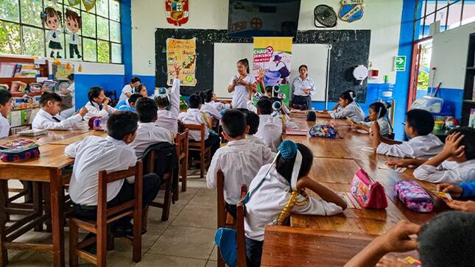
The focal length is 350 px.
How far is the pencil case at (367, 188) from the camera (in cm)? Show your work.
Edges: (352, 178), (387, 206)
Physical size ≈ 19.6 cm
Apparent size = √((387 − 352)² + (206 − 178)²) = 45 px
Distance from the camera = focal length × physical size / apparent size = 350 × 19.6 / 45 = 152.4 cm
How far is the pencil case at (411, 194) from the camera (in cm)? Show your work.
Edges: (398, 181), (430, 212)
Physical size ≈ 19.5 cm
Apparent size = √((430 − 398)² + (212 − 181)²) = 45 px
Distance from the camera = focal length × physical size / apparent size = 350 × 19.5 / 45 = 151.7 cm
